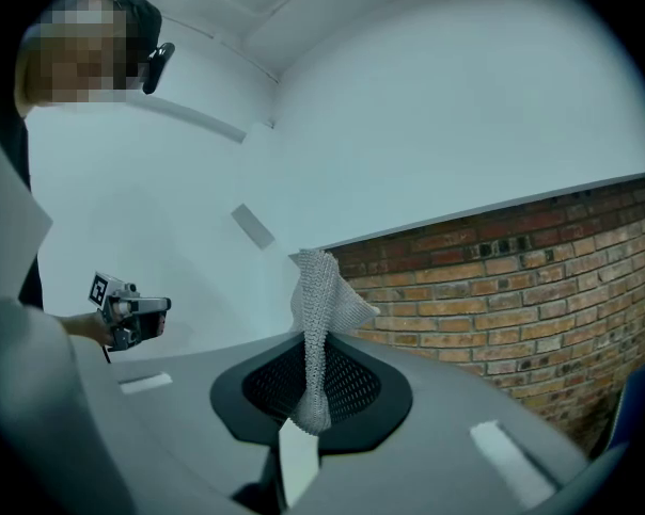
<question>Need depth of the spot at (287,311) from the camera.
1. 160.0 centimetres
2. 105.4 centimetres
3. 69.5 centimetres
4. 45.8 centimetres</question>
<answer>3. 69.5 centimetres</answer>
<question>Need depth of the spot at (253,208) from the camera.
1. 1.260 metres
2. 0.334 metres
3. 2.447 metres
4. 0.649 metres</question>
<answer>4. 0.649 metres</answer>
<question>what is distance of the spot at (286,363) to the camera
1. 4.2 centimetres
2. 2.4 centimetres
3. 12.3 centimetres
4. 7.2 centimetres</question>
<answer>4. 7.2 centimetres</answer>
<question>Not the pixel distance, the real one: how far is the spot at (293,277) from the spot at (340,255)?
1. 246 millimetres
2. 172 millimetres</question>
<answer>1. 246 millimetres</answer>
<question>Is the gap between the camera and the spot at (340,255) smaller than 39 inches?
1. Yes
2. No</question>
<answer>1. Yes</answer>
